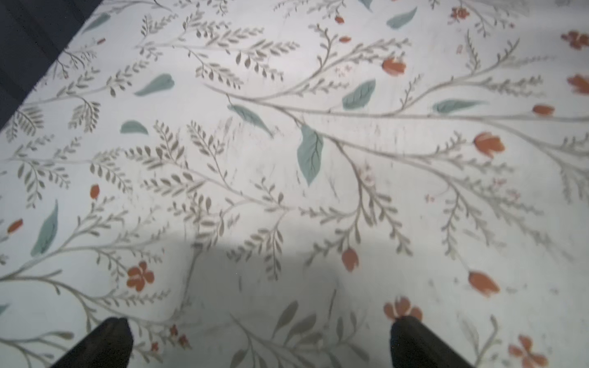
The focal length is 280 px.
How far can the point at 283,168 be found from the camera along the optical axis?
165 millimetres

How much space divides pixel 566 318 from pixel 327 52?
0.183 m

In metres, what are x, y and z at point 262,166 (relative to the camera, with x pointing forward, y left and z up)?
(0.166, 0.020, 0.010)

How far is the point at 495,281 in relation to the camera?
0.138 metres

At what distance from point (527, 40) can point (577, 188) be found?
10.6cm

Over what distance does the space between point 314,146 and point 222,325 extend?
0.104 meters

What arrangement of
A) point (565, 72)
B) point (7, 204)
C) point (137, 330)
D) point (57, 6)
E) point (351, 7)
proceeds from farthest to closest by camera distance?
point (57, 6), point (351, 7), point (565, 72), point (7, 204), point (137, 330)

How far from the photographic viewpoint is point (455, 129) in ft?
0.576

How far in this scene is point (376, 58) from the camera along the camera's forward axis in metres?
0.204

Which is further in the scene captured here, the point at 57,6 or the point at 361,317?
the point at 57,6

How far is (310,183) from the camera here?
16.0cm

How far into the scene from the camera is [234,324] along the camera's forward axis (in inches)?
5.02

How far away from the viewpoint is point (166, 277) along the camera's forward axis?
0.136 m

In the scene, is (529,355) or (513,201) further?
(513,201)

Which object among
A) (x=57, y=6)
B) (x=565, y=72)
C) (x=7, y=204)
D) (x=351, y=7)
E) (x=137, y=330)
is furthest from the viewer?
(x=57, y=6)

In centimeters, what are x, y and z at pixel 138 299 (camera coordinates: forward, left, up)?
(13.1, 7.8, -5.4)

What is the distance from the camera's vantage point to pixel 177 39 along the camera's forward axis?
22.1cm

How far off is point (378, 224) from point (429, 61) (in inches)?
4.75

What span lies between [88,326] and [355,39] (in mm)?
239

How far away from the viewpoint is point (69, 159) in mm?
168

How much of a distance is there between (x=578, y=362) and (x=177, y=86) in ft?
0.811

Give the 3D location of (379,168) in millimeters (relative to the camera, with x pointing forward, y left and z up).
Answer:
(165, -46, 8)

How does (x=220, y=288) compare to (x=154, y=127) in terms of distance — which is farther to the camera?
(x=154, y=127)
